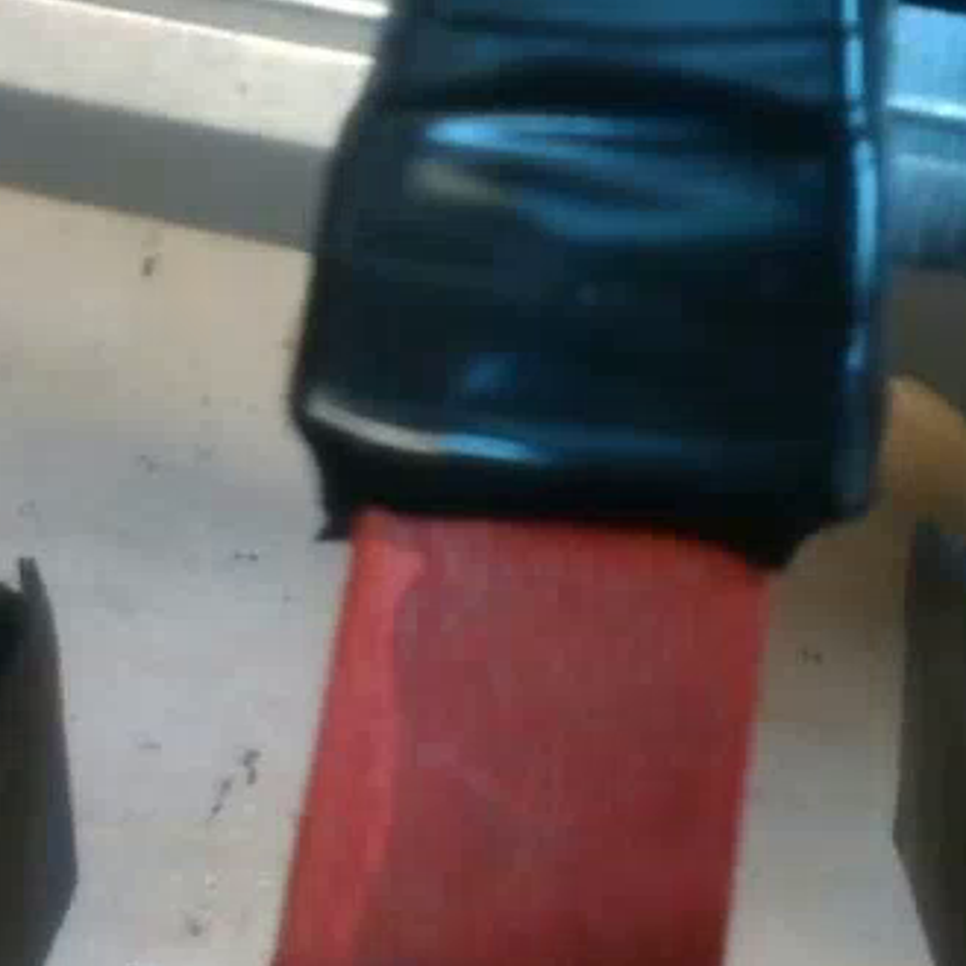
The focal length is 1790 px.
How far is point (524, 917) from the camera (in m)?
0.08
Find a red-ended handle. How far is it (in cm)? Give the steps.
Location: (535, 770)
Opposite edges: (315, 751), (741, 803)
Size in pixels = √((741 - 315)² + (803 - 751)²) = 429 px
Real size ≈ 2.0 cm
Distance from the camera = focal length · real size / size in pixels = 1790 · 2.0 / 429 = 8.3 cm
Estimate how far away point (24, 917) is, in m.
0.12
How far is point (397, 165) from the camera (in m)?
0.08
